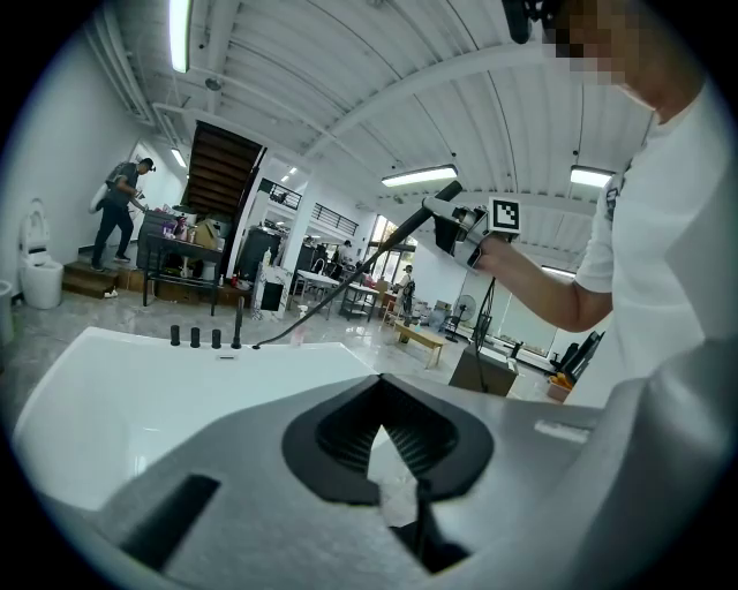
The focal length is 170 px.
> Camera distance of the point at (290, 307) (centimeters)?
323.4cm
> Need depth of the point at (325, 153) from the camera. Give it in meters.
2.503m
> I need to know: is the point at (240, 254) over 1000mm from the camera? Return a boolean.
true
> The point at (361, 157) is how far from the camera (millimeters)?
2407mm
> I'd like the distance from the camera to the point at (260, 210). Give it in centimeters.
333.0cm
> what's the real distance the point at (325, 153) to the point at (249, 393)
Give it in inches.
135.8in
